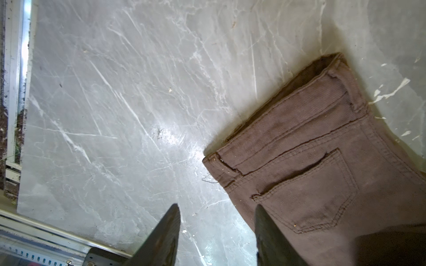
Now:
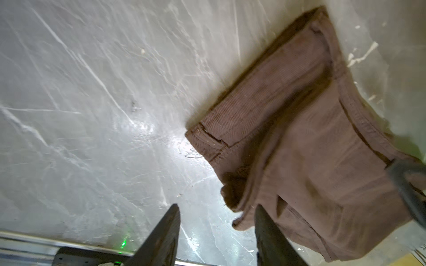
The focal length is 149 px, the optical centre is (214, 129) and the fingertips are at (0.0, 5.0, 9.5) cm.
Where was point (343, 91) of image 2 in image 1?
[367, 130]
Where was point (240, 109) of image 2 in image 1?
[254, 143]
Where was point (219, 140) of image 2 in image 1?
[234, 168]
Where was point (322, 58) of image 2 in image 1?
[340, 101]
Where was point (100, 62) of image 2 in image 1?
[136, 99]
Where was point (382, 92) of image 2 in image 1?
[418, 128]
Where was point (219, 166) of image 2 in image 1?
[233, 192]
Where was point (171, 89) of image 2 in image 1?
[192, 121]
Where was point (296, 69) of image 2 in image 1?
[313, 110]
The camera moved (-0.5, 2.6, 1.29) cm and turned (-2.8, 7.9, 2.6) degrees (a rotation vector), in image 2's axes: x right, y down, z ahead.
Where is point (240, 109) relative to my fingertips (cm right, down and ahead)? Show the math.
Same point in image 1: (254, 143)
Lens distortion: small, but non-square pixels can throw off triangulation
Depth by eye ≈ 17.6 cm
Right of the camera ≈ 3.1 cm
Down from the camera ≈ -2.2 cm
Offset = (right, down, depth) - fingertips = (3.1, -2.2, 17.6) - (0.0, 5.0, 9.5) = (3.1, -7.2, 8.1) cm
Would the fingertips close on that exact spot? no
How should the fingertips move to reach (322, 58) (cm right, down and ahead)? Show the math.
Same point in image 1: (340, 101)
Lens distortion: small, but non-square pixels can throw off triangulation
Depth by eye ≈ 16.3 cm
Right of the camera ≈ 11.9 cm
Down from the camera ≈ -7.3 cm
Offset = (right, down, depth) - fingertips = (11.9, -7.3, 16.3) - (0.0, 5.0, 9.5) = (11.9, -12.3, 6.8) cm
Would the fingertips close on that exact spot? no
